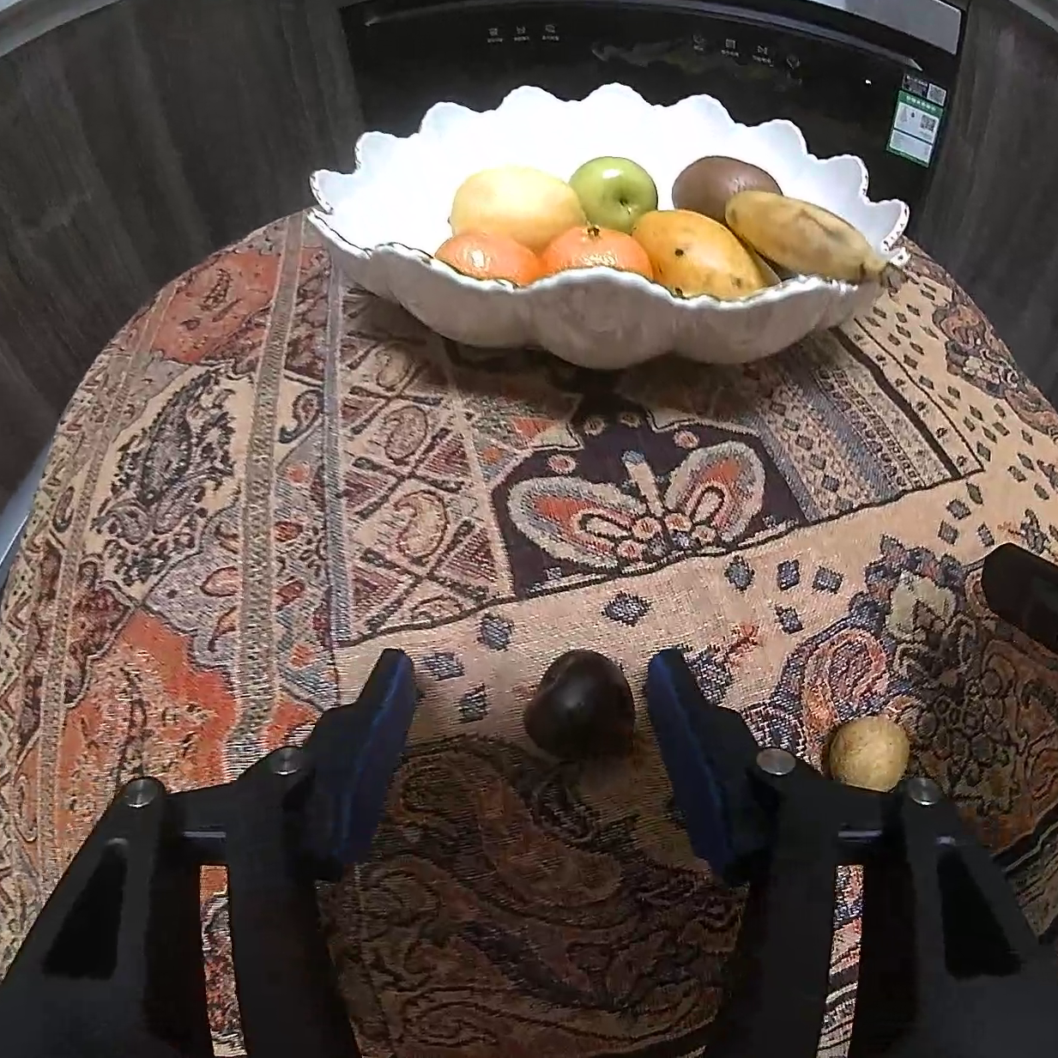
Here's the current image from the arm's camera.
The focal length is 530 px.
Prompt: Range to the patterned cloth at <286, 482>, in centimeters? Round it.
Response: ~18 cm

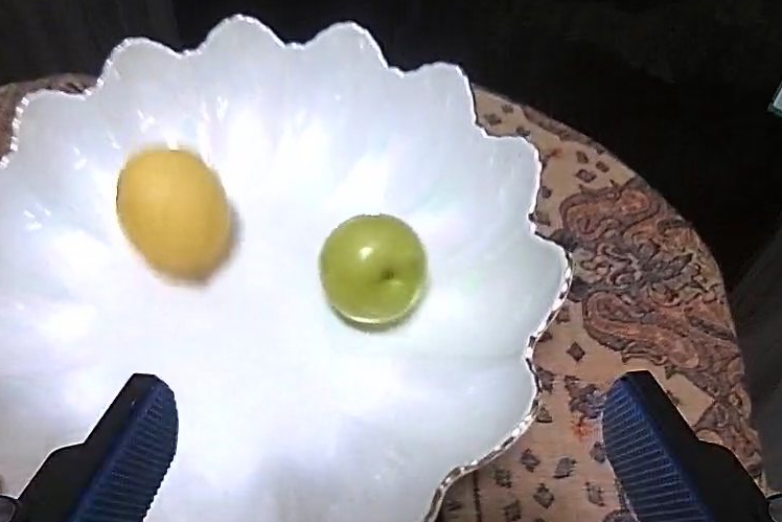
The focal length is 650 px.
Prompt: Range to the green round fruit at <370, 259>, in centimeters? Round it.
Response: ~27 cm

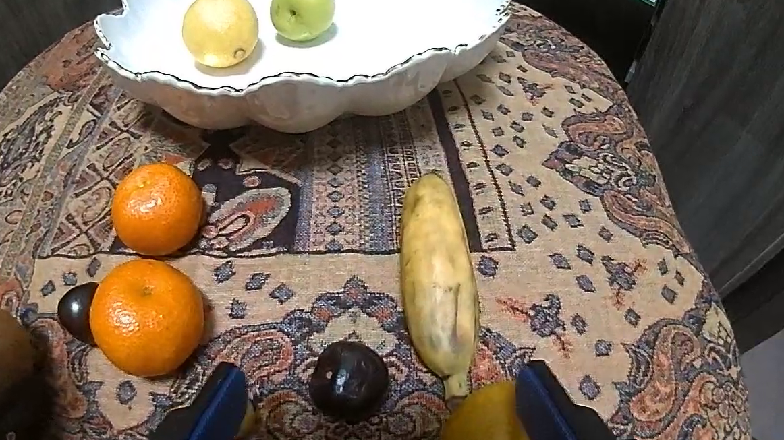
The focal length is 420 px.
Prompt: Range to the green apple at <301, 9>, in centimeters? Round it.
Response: ~25 cm

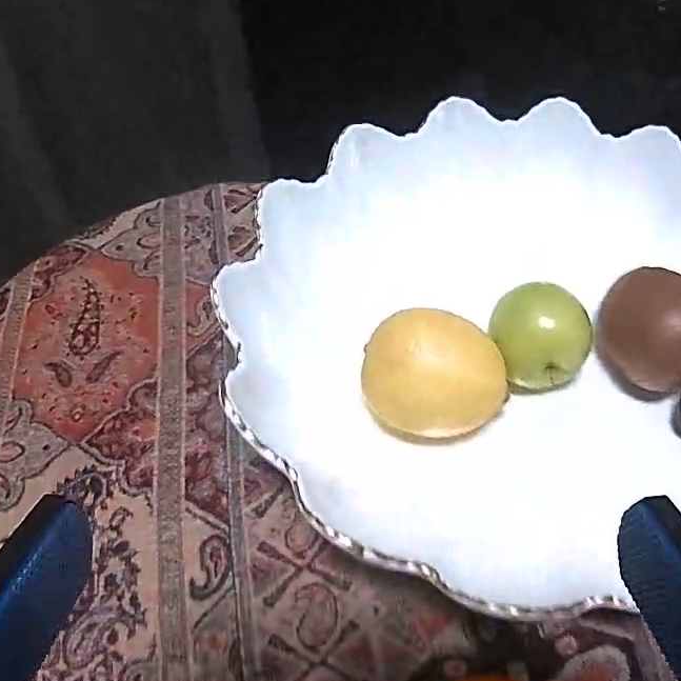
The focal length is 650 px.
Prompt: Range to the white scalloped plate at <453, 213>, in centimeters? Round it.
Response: ~36 cm

